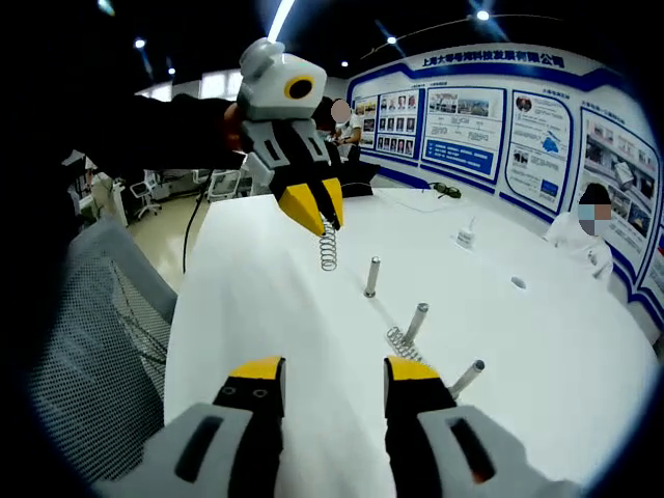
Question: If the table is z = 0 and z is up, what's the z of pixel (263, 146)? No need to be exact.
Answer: Its height is 0.19 metres.

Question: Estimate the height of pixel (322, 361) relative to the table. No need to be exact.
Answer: Its height is 0.00 metres.

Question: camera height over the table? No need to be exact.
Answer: The camera is at 0.20 metres.

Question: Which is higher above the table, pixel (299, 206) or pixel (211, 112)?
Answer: It's pixel (211, 112).

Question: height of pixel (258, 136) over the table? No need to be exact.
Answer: Its height is 0.20 metres.

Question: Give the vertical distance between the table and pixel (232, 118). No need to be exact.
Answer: Its height is 0.23 metres.

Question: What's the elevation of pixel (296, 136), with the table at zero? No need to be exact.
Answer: Its height is 0.20 metres.

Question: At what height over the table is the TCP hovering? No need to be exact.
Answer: I'd estimate 0.08 metres.

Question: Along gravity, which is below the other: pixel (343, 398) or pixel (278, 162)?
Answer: It's pixel (343, 398).

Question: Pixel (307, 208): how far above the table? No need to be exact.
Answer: It's 0.14 metres up.

